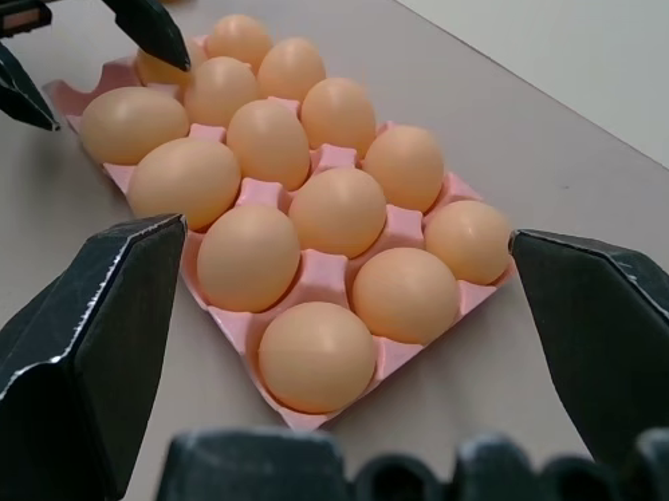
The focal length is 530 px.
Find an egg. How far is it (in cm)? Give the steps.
Location: (317, 347)
Endpoints: (276, 317), (355, 397)
Apparent size = sqrt((355 - 276)^2 + (397 - 317)^2) = 112 px
Real size: about 3.9 cm
Depth = focal length * real size / apparent size = 530 * 3.9 / 112 = 18.5 cm
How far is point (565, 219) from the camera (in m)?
0.285
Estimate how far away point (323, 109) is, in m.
0.268
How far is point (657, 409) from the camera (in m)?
0.064
